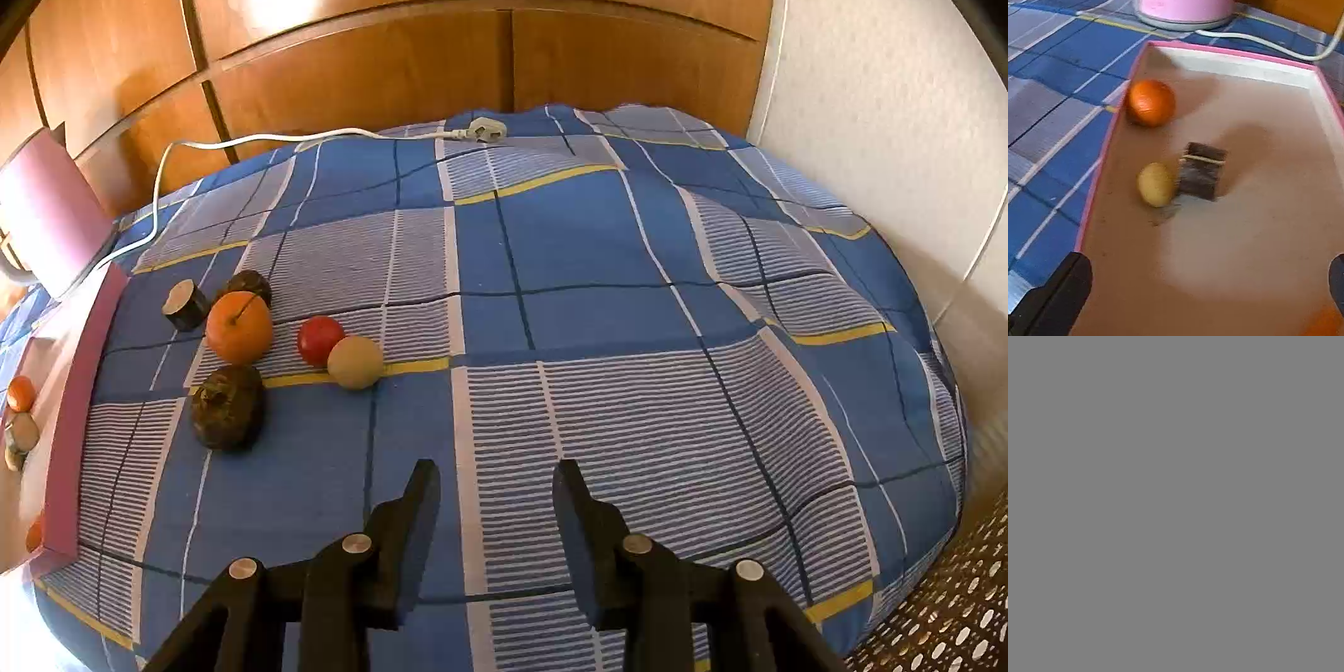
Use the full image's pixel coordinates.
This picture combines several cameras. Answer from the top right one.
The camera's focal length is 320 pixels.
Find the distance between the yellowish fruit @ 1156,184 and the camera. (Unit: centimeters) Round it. The depth is 20 centimetres.
